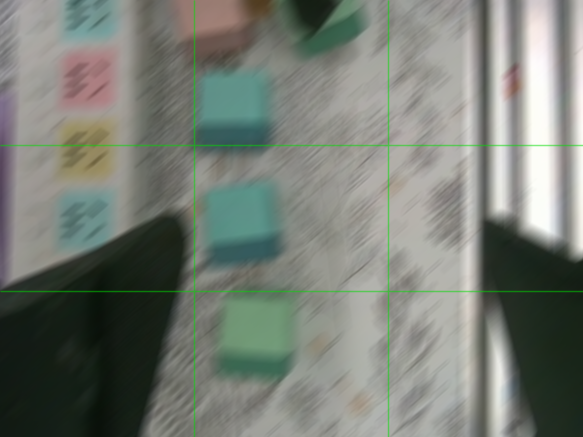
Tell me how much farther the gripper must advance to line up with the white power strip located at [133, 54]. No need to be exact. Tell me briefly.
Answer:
Estimated 0.15 meters.
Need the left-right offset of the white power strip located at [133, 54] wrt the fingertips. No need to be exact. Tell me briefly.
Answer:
From here, 0.12 meters to the left.
